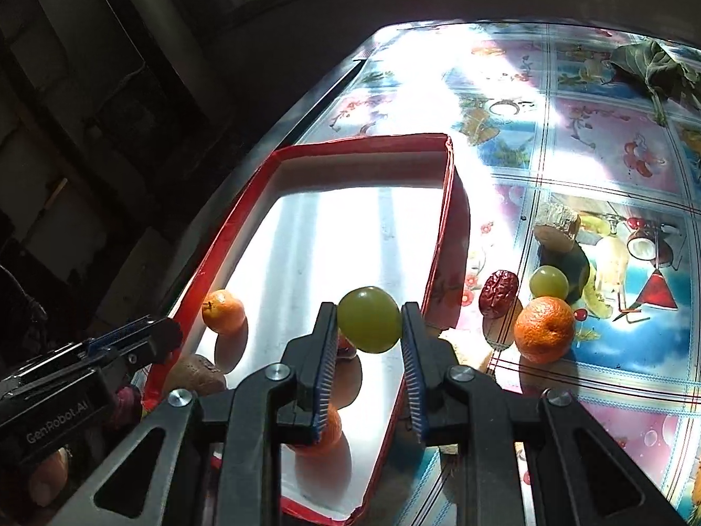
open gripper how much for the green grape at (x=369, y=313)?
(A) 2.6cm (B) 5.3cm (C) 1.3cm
A
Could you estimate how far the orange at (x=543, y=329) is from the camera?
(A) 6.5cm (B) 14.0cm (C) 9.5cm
B
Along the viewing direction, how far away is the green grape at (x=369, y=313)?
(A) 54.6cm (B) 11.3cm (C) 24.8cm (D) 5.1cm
B
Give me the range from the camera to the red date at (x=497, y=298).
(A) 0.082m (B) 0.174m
B
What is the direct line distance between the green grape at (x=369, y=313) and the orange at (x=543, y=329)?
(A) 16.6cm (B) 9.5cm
B
